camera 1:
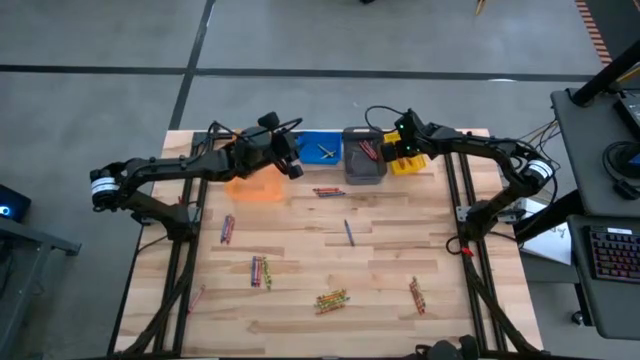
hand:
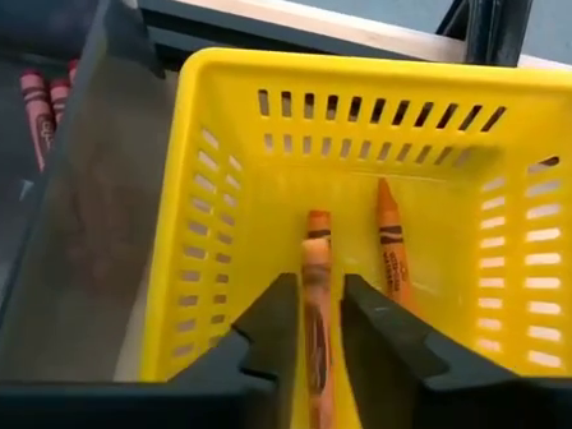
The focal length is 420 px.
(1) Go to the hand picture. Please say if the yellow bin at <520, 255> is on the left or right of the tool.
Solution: right
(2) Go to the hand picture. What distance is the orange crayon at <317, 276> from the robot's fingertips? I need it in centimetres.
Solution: 2.1 centimetres
